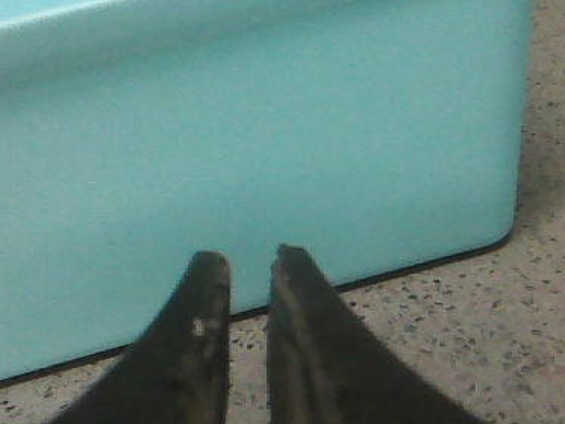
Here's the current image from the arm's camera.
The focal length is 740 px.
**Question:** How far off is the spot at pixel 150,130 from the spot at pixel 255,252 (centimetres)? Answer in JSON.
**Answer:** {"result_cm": 4.7}

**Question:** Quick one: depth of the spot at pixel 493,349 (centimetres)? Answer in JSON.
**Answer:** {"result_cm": 19.4}

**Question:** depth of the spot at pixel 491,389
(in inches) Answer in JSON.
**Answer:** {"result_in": 7.2}

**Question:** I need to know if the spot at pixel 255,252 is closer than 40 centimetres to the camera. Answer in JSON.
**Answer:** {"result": true}

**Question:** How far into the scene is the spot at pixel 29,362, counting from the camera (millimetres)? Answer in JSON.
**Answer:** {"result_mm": 208}

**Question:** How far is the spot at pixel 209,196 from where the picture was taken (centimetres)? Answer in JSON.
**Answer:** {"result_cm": 18.9}

